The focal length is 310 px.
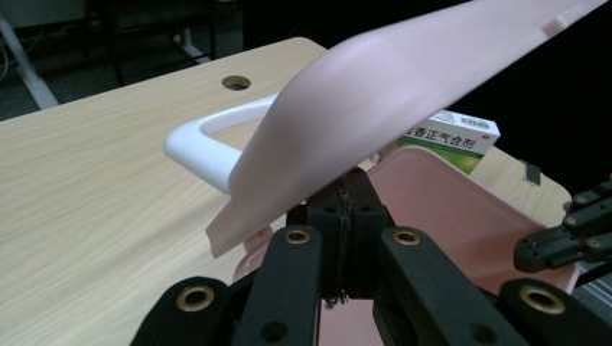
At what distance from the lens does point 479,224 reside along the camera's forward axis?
279mm

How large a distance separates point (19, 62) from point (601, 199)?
1.835 meters

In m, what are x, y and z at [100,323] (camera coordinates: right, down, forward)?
(-0.176, 0.129, 0.266)

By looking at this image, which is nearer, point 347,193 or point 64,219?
point 347,193

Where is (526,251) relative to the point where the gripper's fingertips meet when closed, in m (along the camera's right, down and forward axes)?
(0.150, 0.050, 0.112)

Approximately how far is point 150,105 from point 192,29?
1.768m

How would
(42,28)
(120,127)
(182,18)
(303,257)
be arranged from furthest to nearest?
(42,28) → (182,18) → (120,127) → (303,257)

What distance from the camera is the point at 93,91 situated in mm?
1439

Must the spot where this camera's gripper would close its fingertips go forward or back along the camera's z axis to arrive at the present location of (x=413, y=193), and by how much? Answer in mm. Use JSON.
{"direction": "forward", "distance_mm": 201}

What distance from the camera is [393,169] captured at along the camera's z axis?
0.290m

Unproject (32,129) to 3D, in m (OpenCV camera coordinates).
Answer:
(-0.357, -0.058, 0.405)

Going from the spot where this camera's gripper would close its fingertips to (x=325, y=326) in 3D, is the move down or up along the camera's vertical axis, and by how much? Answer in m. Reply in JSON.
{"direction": "down", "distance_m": 0.136}

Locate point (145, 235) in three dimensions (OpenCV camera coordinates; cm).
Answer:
(-16.9, 6.6, 32.7)

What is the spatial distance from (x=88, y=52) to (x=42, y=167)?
5.331 feet

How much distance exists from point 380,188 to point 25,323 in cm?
32.4

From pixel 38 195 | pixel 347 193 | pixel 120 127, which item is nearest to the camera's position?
pixel 347 193

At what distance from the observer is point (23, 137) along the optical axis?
1.290ft

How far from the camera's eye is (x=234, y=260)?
1.062ft

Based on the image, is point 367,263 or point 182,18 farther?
point 182,18

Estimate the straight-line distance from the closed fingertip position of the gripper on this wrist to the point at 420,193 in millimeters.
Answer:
222

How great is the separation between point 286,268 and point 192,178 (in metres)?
0.355

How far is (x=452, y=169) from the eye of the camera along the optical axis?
0.277 meters

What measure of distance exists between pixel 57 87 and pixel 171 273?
158.0 centimetres

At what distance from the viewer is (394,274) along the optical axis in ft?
0.213

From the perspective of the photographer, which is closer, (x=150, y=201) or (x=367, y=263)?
(x=367, y=263)

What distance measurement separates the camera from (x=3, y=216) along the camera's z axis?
0.318m

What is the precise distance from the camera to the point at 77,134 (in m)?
0.410
